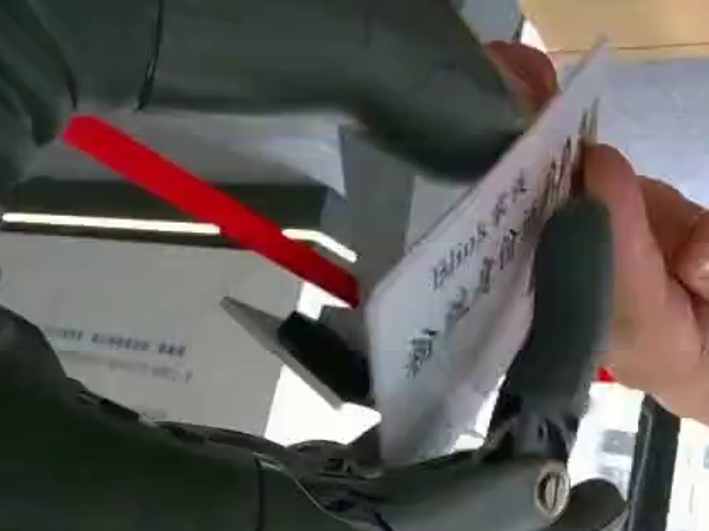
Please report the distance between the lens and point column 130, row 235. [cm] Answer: 357.8 cm
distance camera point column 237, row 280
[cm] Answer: 321.3 cm
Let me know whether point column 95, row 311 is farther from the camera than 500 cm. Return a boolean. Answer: false
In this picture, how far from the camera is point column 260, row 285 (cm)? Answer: 314.4 cm
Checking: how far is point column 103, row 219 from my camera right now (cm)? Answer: 366.7 cm
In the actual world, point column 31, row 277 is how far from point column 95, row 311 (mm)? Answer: 478 mm
